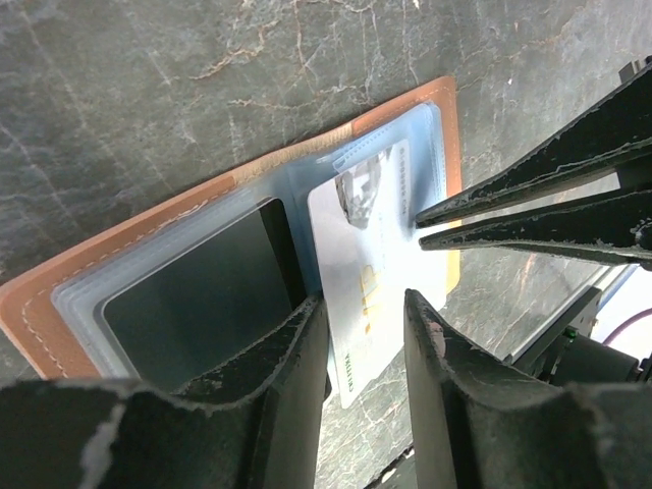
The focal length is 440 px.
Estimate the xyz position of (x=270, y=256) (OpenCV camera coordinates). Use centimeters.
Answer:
(-1.6, 0.3, 13.2)

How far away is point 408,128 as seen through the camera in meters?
0.155

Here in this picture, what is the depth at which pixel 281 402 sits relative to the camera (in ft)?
0.233

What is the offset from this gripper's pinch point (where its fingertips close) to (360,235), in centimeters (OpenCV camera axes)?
(-0.1, -2.2, -0.1)

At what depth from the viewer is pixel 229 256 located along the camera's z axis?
0.124 m

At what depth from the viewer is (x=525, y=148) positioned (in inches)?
9.14

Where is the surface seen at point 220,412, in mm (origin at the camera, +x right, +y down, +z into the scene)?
(-10, 16, 44)

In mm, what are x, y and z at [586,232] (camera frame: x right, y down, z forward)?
(71, -3, 114)

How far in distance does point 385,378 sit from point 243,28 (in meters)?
0.161

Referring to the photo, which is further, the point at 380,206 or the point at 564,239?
the point at 380,206

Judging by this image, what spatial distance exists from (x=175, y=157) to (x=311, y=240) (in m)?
0.045

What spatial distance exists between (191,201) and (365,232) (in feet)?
0.191

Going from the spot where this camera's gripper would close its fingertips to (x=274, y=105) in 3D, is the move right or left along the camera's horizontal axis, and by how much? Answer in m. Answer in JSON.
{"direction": "left", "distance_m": 0.027}

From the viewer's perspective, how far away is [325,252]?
0.453 ft

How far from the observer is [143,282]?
110 millimetres

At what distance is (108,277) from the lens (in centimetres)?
10.6

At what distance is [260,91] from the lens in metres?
0.121

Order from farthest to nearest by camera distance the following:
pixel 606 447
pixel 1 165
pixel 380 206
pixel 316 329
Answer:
pixel 380 206
pixel 316 329
pixel 1 165
pixel 606 447

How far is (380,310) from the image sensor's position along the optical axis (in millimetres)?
169

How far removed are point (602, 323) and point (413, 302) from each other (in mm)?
495

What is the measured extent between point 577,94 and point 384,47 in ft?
0.590

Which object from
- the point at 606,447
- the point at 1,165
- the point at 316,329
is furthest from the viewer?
the point at 316,329

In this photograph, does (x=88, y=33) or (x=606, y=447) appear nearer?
(x=606, y=447)

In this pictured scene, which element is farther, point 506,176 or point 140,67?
point 506,176

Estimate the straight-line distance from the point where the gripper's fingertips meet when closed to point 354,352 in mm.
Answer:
30

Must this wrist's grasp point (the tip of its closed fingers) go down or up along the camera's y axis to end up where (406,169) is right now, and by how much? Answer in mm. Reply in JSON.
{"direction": "up", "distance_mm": 46}

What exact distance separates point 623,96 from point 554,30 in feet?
0.465
